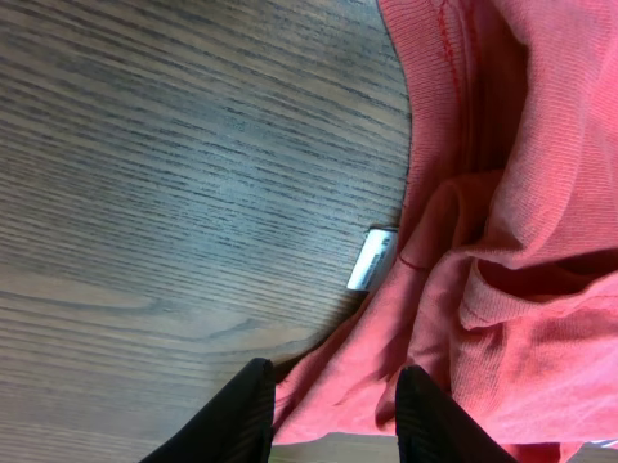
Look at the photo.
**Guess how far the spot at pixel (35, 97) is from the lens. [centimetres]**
12.5

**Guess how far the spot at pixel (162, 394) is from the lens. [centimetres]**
21.7

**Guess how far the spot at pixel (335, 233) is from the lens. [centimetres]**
15.3

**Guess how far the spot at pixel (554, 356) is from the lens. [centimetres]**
13.1

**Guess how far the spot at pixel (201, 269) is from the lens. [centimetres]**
16.5

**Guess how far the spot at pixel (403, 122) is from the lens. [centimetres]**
12.7

